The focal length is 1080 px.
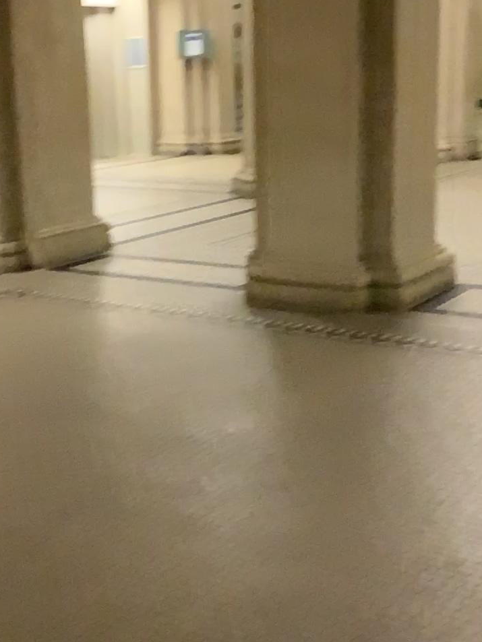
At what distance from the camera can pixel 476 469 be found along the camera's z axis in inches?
145

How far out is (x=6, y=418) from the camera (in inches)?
166

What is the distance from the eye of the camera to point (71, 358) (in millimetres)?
4957

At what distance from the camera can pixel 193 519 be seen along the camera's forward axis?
3313mm

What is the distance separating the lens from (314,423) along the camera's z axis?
13.6 ft

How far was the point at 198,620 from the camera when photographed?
2.72 m

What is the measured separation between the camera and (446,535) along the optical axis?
10.4 feet

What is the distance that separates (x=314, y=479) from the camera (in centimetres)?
361
